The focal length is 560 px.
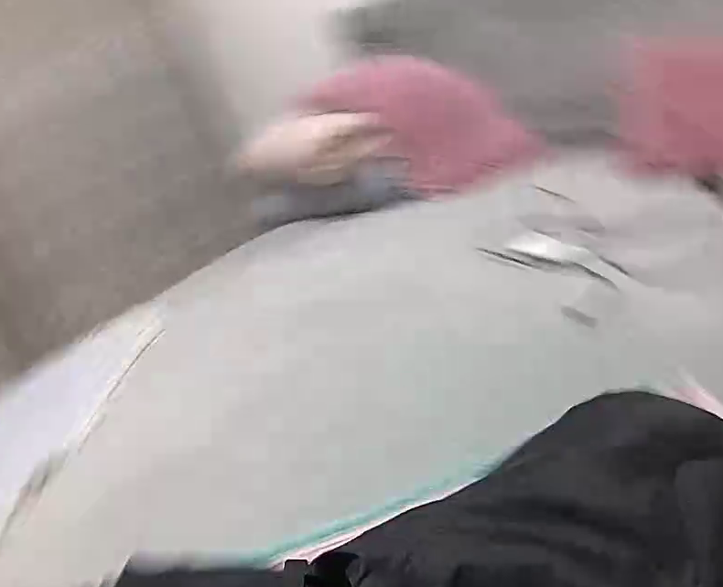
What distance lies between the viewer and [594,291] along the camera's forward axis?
0.624 m

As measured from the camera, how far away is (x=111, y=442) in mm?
653

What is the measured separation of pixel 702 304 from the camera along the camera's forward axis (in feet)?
1.704

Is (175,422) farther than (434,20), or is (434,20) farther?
(434,20)

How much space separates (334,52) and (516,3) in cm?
75.5

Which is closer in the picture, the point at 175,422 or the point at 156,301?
the point at 175,422

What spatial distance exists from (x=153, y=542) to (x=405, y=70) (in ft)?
4.638

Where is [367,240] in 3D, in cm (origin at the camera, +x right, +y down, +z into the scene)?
(1.3, -11.1, 115.9)

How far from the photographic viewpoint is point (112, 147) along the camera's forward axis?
2.104 metres

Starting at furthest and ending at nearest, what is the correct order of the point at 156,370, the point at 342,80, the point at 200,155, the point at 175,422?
the point at 200,155 > the point at 342,80 > the point at 156,370 > the point at 175,422

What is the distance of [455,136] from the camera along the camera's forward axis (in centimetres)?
142.5

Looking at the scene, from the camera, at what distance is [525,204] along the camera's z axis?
40.92 inches

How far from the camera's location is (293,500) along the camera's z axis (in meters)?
0.427

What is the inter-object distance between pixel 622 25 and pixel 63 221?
6.440 ft

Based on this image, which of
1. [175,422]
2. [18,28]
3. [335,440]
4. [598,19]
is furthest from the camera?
[18,28]

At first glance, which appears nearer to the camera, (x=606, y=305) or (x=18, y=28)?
(x=606, y=305)

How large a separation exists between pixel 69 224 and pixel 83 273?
0.682 feet

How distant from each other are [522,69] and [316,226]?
719 mm

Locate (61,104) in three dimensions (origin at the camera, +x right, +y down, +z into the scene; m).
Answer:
(-1.157, -0.827, 1.950)

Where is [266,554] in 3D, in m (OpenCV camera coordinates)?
(-0.069, 0.189, 0.374)

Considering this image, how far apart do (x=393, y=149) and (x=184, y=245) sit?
4.066 feet

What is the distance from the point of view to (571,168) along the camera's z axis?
119.9 centimetres

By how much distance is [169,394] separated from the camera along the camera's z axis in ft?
2.395
